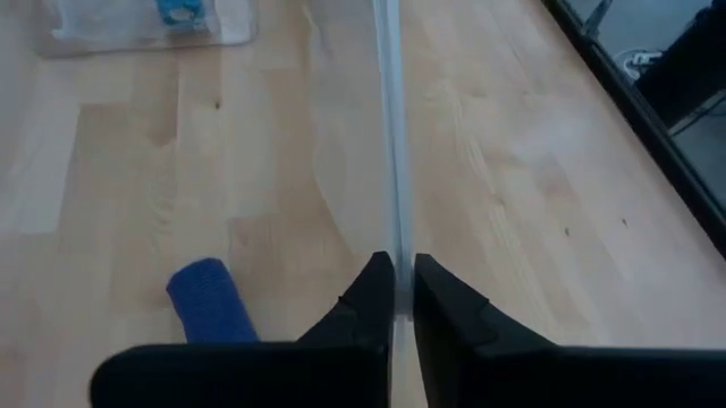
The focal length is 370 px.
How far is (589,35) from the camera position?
504 mm

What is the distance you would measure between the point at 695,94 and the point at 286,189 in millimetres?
988

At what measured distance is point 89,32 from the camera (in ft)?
1.263

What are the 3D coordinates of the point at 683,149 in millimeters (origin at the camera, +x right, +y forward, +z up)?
(366, 419, 66)

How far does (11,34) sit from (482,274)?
20.76 inches

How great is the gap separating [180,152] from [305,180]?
118 millimetres

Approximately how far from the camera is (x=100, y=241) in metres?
0.287

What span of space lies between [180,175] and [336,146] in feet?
0.477

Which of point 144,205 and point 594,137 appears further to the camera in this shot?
point 594,137

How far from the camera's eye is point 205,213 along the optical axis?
31.2 centimetres

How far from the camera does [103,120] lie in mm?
342

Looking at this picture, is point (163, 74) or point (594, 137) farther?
point (594, 137)

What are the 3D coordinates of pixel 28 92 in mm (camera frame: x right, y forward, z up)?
(-321, 345, 108)

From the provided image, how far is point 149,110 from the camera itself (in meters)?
0.355

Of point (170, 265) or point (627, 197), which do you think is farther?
point (627, 197)

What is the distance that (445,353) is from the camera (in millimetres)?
71

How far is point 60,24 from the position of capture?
0.385 m
